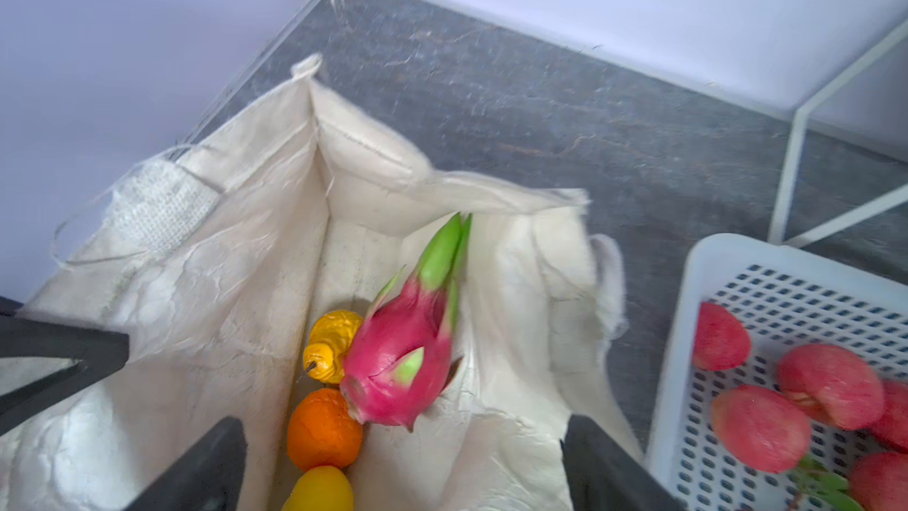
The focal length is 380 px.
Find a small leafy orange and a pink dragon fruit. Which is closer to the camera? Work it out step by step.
Small leafy orange: at (322, 430), depth: about 33.1 cm
Pink dragon fruit: at (396, 365), depth: about 29.1 cm
Comparison: 29.1 < 33.1
Closer to the camera: pink dragon fruit
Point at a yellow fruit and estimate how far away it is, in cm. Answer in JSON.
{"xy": [318, 509], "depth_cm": 30.4}
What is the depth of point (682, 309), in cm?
29.2
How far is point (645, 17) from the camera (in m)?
0.50
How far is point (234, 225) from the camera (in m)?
0.21
